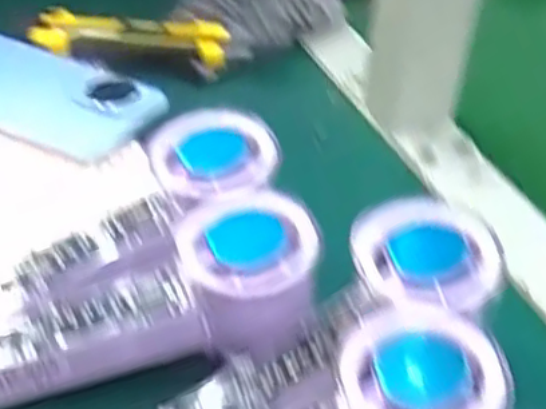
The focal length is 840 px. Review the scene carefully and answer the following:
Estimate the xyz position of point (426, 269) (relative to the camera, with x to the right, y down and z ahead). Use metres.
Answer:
(0.060, 0.025, 0.325)

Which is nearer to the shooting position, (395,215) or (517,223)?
(395,215)

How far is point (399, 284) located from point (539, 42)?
0.389 metres

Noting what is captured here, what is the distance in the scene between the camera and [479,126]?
2.117ft

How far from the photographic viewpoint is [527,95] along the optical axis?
2.129 feet

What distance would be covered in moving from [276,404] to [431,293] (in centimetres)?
7.2

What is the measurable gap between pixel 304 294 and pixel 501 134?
38.2 cm

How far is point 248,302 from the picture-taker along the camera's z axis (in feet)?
1.054

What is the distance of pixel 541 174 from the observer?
0.672m

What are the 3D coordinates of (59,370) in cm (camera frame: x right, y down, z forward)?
(-8.5, 6.6, 33.2)

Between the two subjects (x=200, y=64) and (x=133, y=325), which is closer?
(x=133, y=325)

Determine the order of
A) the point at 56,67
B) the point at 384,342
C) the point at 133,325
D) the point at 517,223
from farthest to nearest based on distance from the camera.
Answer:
the point at 56,67, the point at 517,223, the point at 133,325, the point at 384,342

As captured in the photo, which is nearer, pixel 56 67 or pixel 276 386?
pixel 276 386

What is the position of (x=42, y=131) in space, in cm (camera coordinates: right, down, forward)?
(-13.0, -4.1, 47.2)

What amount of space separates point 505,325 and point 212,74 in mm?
260

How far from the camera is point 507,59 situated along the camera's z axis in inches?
24.97

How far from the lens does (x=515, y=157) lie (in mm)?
661

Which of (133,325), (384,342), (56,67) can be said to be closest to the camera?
(384,342)

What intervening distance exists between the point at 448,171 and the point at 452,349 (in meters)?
0.190

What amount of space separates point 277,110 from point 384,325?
21.9 cm

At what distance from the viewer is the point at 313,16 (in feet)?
1.886

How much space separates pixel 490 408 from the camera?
0.899ft

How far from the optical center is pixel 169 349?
34.0 centimetres
